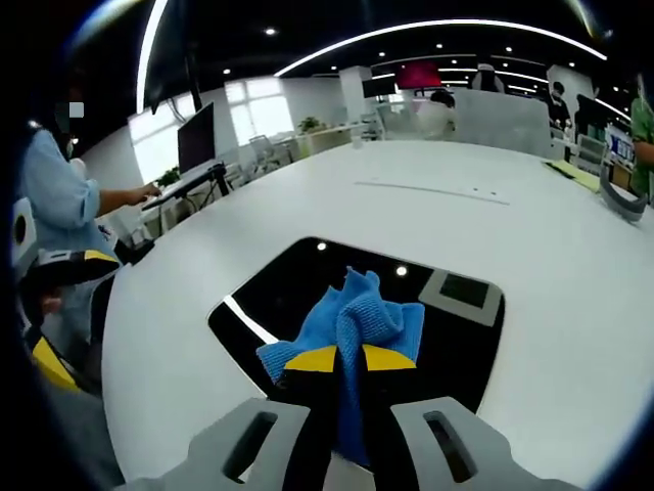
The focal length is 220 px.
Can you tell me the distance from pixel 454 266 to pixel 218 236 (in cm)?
37.9

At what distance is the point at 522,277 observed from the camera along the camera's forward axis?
14.6cm

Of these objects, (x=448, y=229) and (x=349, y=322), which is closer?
(x=349, y=322)

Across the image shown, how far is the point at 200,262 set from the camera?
29.1 cm

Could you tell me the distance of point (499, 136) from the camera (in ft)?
2.05

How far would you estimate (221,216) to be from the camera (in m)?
0.46

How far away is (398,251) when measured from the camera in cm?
22.0

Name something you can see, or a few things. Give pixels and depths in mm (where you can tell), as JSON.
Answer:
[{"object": "cloth", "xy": [353, 322], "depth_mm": 114}, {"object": "mirror", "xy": [307, 286]}, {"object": "table", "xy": [531, 235]}]

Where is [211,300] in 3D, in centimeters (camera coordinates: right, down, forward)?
(-14.7, 5.7, 21.1)

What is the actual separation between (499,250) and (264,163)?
421.8 cm

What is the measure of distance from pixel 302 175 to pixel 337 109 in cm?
665.4

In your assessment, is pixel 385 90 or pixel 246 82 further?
pixel 246 82

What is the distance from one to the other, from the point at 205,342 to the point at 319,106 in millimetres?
6715

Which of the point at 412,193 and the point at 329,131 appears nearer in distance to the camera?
the point at 412,193

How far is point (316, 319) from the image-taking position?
0.424 feet

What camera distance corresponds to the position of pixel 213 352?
0.15 meters

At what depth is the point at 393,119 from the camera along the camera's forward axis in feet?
5.04

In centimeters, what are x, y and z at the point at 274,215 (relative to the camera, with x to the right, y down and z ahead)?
(-11.7, -6.4, 37.4)
